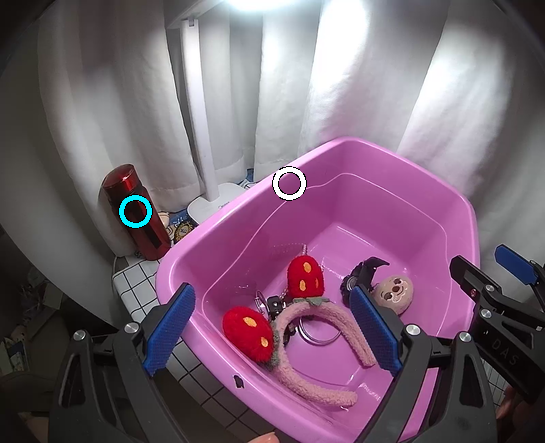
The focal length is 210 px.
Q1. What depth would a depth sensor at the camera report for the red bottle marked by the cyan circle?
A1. 28.0 centimetres

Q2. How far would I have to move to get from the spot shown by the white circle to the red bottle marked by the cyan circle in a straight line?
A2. 24.3 centimetres

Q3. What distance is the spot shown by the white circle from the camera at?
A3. 23.9 centimetres

